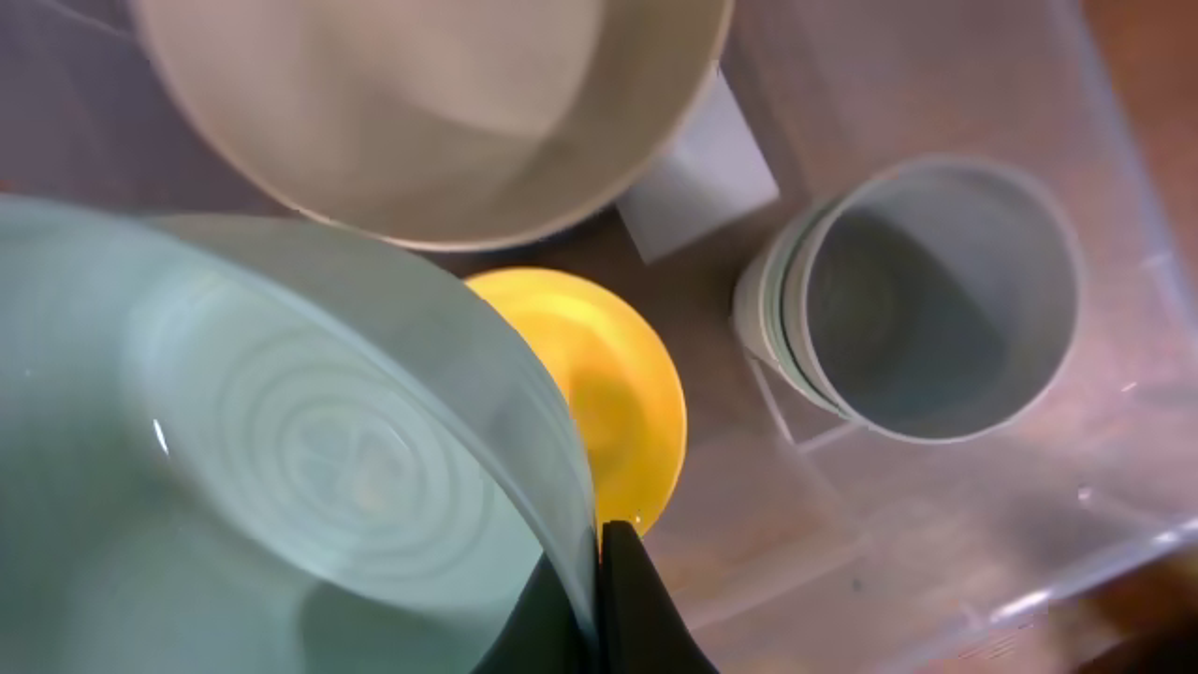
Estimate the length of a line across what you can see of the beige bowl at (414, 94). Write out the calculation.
Physical size ≈ 16.9 cm
Edges: (193, 125), (676, 125)
Size in pixels = 676 - 193 = 483 px
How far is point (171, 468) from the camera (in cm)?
12.6
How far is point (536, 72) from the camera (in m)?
0.262
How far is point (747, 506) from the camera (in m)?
0.298
